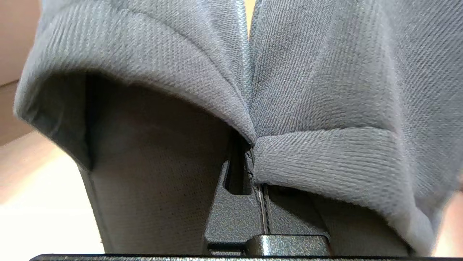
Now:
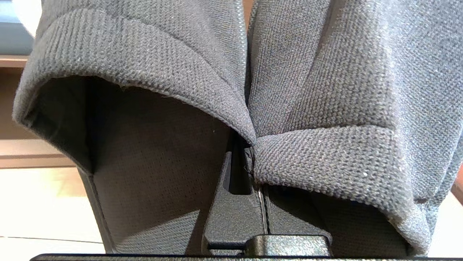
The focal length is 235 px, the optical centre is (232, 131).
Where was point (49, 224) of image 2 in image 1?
[25, 222]
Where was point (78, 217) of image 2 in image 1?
[56, 215]
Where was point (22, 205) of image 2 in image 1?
out of view
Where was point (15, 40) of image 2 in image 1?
out of view
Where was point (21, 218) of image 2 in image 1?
out of view
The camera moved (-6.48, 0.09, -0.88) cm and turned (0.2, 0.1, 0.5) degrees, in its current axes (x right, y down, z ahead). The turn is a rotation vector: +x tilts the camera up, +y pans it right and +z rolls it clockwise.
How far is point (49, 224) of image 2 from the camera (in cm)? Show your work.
In image 1: (25, 222)
Lens distortion: small
With the camera's turn undone = (25, 222) rotated by (-0.2, -0.1, -0.5) degrees = (25, 225)
Disparity in x = 25 - 49 = -24 px
Pixels from centre = 25 - 232 = -207 px
Depth = (focal length · move right - pixels from centre · move ahead) / disparity = (235 · (-6.48) - (-207) · (-0.88)) / (-24) = (-1522.8 - 182.16) / (-24) = -1704.96 / (-24) = 71.0 cm
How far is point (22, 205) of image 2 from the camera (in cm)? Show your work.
In image 1: out of view, so can't triangulate
Depth by eye ≈ 74.9 cm
